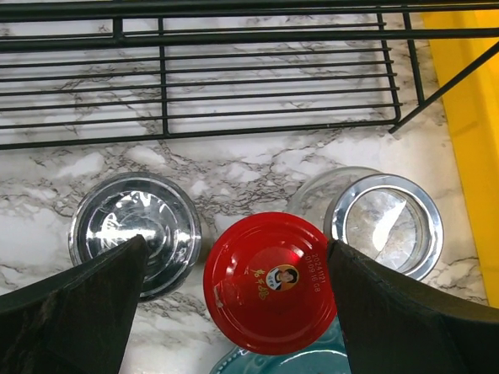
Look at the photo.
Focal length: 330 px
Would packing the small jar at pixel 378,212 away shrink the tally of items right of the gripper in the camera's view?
yes
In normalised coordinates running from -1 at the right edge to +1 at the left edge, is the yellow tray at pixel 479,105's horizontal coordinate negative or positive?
negative
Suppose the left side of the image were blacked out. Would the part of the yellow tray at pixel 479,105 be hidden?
no
